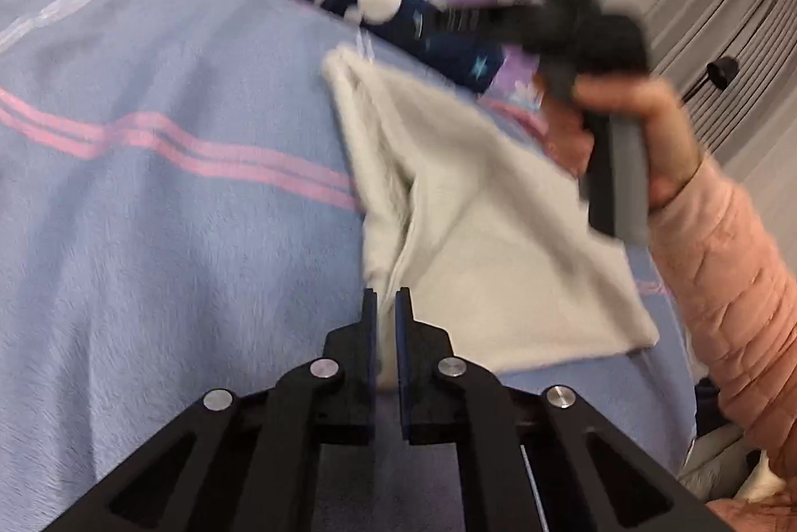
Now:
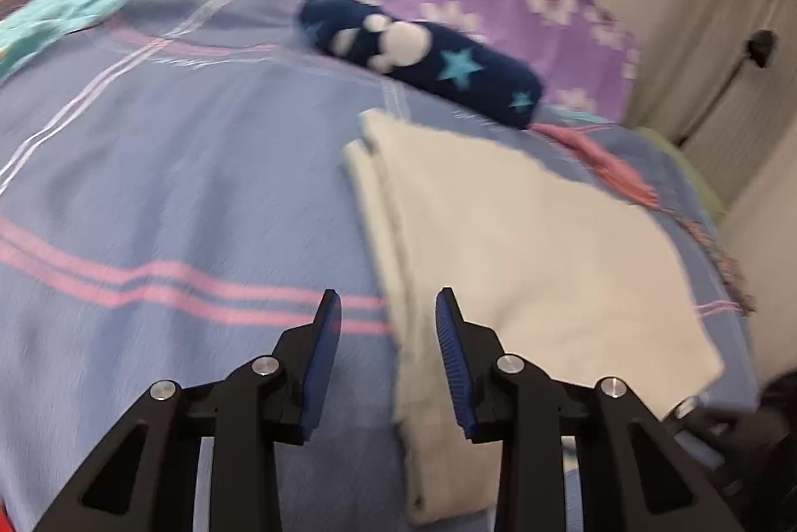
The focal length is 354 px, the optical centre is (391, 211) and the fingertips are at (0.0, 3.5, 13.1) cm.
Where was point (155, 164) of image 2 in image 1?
[140, 55]
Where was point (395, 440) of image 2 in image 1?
[358, 296]
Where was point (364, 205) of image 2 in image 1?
[339, 104]
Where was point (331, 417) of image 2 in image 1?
[295, 263]
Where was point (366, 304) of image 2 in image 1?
[336, 176]
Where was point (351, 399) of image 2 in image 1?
[316, 250]
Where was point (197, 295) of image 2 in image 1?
[177, 147]
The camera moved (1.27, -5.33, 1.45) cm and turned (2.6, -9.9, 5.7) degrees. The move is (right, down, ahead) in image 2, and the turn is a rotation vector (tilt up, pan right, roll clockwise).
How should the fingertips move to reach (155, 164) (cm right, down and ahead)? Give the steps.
Same point in image 1: (140, 55)
Lens distortion: too large to triangulate
Depth by eye ~ 18.8 cm
Right of the camera ~ -15.1 cm
Down from the camera ~ -3.0 cm
Offset = (right, down, depth) - fingertips = (-15.1, -3.0, 18.8) - (0.0, 3.5, 13.1) = (-15.1, -6.5, 5.7) cm
Would closing now pinch that exact spot? no
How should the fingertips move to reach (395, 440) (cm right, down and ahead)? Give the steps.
Same point in image 1: (358, 296)
Lens distortion: too large to triangulate
Depth by eye ~ 12.4 cm
Right of the camera ~ 0.2 cm
Down from the camera ~ 9.5 cm
Offset = (right, down, depth) - fingertips = (0.2, 9.5, 12.4) - (0.0, 3.5, 13.1) = (0.2, 6.0, -0.7) cm
Would closing now pinch that exact spot? no
